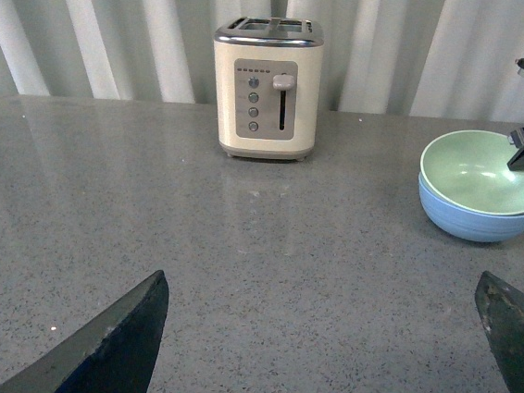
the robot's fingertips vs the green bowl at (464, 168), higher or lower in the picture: Lower
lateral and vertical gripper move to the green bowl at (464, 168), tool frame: Right by 22.3 centimetres; down by 12.4 centimetres
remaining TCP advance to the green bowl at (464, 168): 35.6 centimetres
